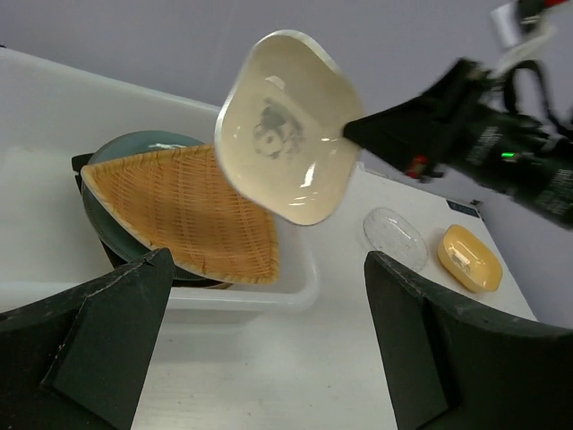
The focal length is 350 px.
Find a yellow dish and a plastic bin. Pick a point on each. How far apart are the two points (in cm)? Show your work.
Yellow dish: at (464, 255), depth ≈ 76.7 cm
Plastic bin: at (60, 111), depth ≈ 44.5 cm
Difference across the image ≈ 72.0 cm
Depth difference = 76.7 - 44.5 = 32.2 cm
Straight-line distance = sqrt(difference across the image^2 + depth difference^2) = sqrt(72.0^2 + 32.2^2) = 78.9 cm
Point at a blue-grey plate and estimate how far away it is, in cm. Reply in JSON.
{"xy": [138, 142], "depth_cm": 44.0}
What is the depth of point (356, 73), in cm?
68.0
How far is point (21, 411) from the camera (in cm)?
6.8
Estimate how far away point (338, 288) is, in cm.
56.6
